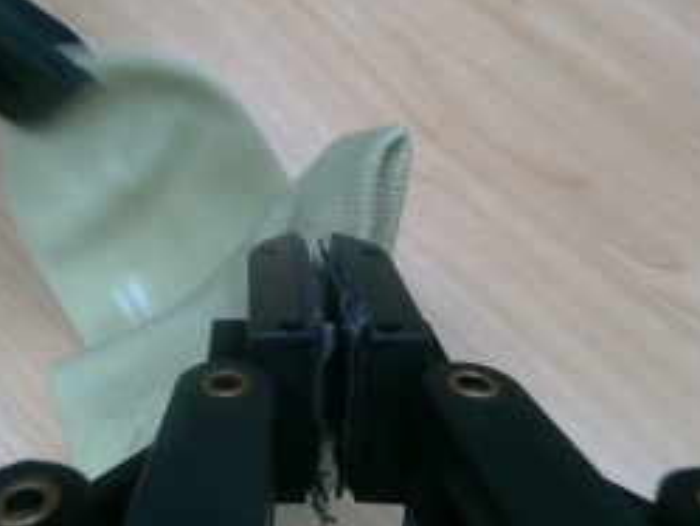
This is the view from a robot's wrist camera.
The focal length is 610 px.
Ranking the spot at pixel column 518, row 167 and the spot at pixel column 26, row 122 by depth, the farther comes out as the spot at pixel column 518, row 167.
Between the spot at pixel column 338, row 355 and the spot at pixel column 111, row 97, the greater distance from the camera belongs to the spot at pixel column 111, row 97.
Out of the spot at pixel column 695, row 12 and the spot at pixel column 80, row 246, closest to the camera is the spot at pixel column 80, row 246.
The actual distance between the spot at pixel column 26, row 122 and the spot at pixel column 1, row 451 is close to 93 mm.
